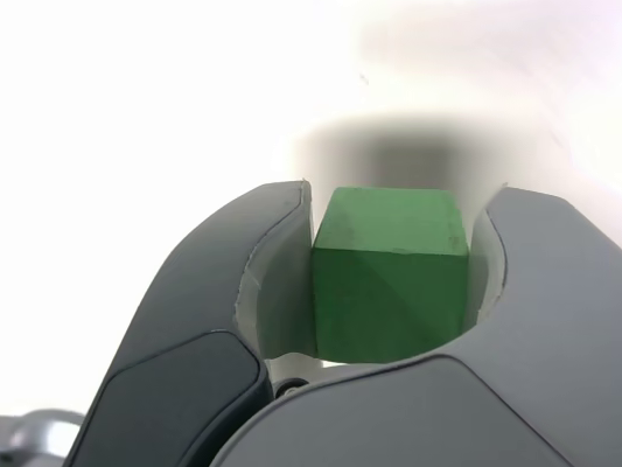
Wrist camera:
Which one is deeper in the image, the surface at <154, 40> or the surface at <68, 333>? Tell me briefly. That's the surface at <68, 333>.
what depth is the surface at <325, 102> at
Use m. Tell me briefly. Depth: 0.219 m.
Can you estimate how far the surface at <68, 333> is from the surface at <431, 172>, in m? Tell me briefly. About 0.266 m.
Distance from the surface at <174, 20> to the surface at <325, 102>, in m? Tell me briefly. Around 0.079 m.
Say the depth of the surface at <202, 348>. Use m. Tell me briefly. It's roughly 0.073 m from the lens.
